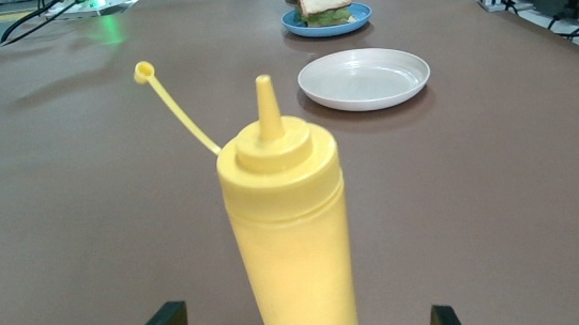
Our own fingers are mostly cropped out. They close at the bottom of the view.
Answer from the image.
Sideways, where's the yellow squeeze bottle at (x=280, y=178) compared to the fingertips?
Left: 1.5 centimeters
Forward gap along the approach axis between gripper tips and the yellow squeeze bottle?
Approx. 2.7 centimeters
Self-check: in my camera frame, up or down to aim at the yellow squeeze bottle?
Up
